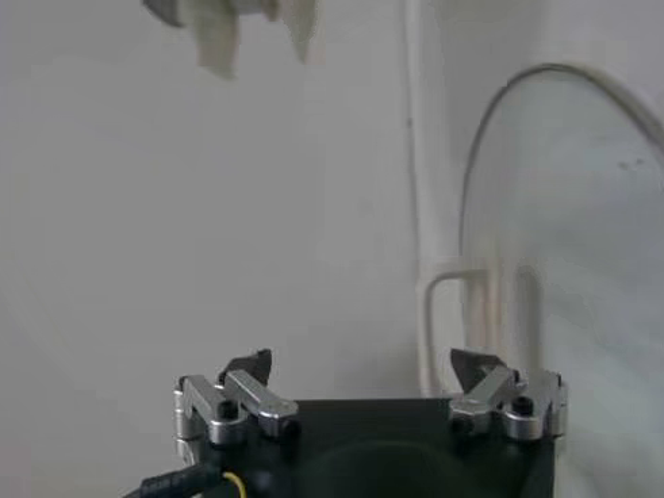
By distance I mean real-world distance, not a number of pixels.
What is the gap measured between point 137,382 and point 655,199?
720 millimetres

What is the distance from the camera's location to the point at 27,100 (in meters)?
0.600

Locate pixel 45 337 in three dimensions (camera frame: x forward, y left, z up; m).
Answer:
(0.681, 0.440, -0.136)

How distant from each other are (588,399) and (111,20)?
66.5cm

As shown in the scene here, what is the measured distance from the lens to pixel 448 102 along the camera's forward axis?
0.413m

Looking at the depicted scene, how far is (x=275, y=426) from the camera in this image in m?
0.151

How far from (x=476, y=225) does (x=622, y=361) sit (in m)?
0.187

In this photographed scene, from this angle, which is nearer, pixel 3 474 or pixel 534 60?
pixel 534 60

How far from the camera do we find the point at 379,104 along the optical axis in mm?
604

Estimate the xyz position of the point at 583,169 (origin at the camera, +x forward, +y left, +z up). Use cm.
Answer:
(20.6, -11.8, 3.7)

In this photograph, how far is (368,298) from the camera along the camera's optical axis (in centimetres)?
66.1

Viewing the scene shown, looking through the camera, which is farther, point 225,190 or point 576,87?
point 225,190

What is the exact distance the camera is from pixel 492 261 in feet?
1.086

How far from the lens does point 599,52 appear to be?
18.6cm

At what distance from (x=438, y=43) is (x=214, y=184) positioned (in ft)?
1.159

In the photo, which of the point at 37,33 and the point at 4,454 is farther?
the point at 4,454

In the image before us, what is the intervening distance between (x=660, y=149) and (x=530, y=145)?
0.107m

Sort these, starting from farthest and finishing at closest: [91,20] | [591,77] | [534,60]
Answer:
[91,20]
[534,60]
[591,77]

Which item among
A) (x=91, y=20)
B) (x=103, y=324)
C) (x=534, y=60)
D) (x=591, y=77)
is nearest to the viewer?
(x=591, y=77)

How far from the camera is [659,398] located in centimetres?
16.6

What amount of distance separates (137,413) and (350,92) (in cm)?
59.0

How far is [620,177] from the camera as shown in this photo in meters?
0.180

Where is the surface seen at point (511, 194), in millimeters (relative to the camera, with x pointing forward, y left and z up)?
(290, -118, 36)
